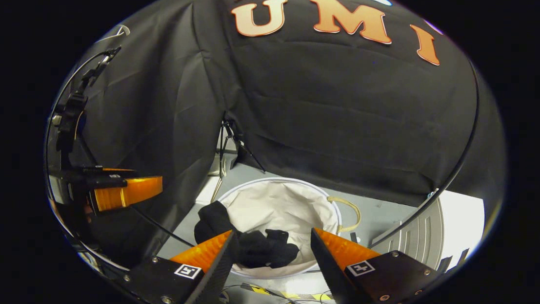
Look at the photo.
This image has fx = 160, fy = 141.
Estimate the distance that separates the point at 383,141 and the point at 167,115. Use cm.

134.4

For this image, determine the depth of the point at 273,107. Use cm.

87.7

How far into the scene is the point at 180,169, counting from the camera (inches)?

41.8

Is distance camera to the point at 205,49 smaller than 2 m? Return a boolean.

True

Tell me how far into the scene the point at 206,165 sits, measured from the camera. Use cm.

118.7

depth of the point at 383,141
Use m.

0.674

